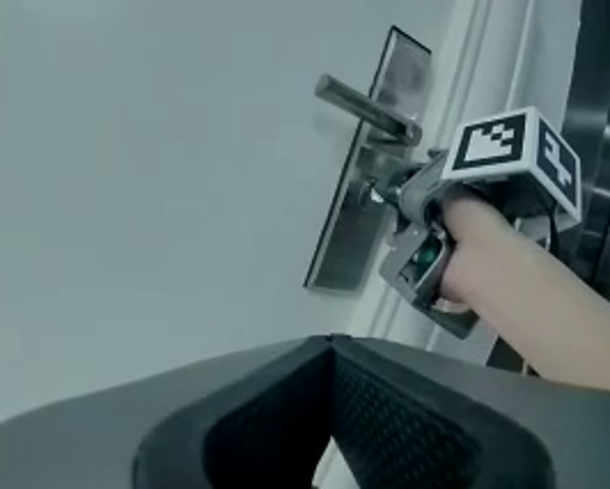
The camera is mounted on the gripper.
(1) What's the range from the camera to the lock plate at (352, 198)? Use a full sentence.
Solution: The lock plate at (352, 198) has a depth from the camera of 39.4 cm.
(2) Which one is farther, camera-wise: the surface at (280, 336) or the surface at (537, 274)? Use a full sentence.
Solution: In terms of distance to the camera, between the surface at (280, 336) and the surface at (537, 274) the larger belongs to the surface at (280, 336).
(3) Give me the range from the camera to the surface at (102, 214). Use a full sentence.
Solution: From where the picture was taken, the surface at (102, 214) is about 30.0 cm away.
(4) At what distance from the camera does the surface at (163, 242) appear? Use a full sentence.
Solution: The surface at (163, 242) lies at roughly 33.0 cm from the camera.
(5) camera to the surface at (480, 122) distance pls
Use a full sentence.
Solution: The surface at (480, 122) sits 23.9 cm from the camera.
(6) From where this photo was taken, how far away is the surface at (262, 63)? Use a full sentence.
Solution: The camera is separated from the surface at (262, 63) by 31.6 cm.
(7) Tell me the distance between the surface at (102, 214) and the lock plate at (352, 198). Use a full sentence.
Solution: The direct distance between the surface at (102, 214) and the lock plate at (352, 198) works out to 26.3 cm.
(8) Is the surface at (223, 173) in excess of 60 cm from the lens?
Solution: No
